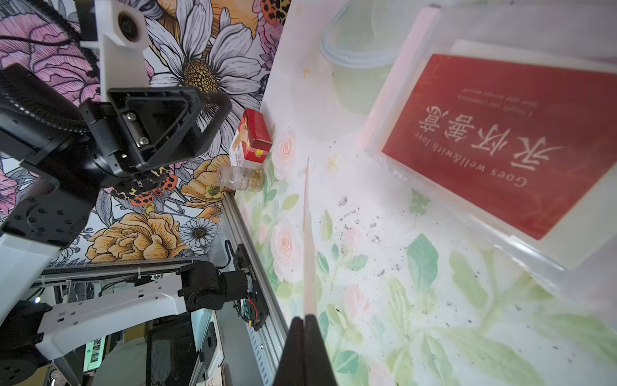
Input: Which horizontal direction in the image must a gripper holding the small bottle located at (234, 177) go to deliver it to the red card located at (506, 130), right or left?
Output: right
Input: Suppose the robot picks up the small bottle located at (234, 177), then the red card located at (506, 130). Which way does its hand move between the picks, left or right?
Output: right
